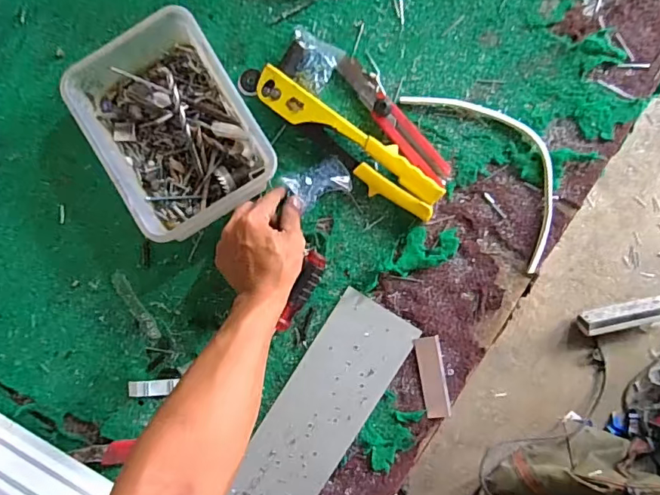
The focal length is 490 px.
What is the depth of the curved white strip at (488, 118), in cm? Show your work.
Edge pixels: (404, 95), (536, 273)
Physical size across the view ≈ 25.6 cm
Apparent size = √((536 - 404)² + (273 - 95)²) = 222 px
Depth = focal length · physical size / apparent size = 490 · 25.6 / 222 = 56.5 cm
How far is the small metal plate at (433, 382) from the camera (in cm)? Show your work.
Edge pixels: (425, 336), (440, 420)
Physical size across the view ≈ 9.9 cm
Apparent size = √((440 - 425)² + (420 - 336)²) = 85 px
Depth = focal length · physical size / apparent size = 490 · 9.9 / 85 = 57.1 cm
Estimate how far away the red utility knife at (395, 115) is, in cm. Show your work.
Edge pixels: (338, 58), (446, 186)
Physical size across the view ≈ 19.3 cm
Apparent size = √((446 - 338)² + (186 - 58)²) = 167 px
Depth = focal length · physical size / apparent size = 490 · 19.3 / 167 = 56.6 cm
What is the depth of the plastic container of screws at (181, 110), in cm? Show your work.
Edge pixels: (115, 37), (223, 216)
Physical size across the view ≈ 24.0 cm
Apparent size = √((223 - 115)² + (216 - 37)²) = 209 px
Depth = focal length · physical size / apparent size = 490 · 24.0 / 209 = 56.3 cm
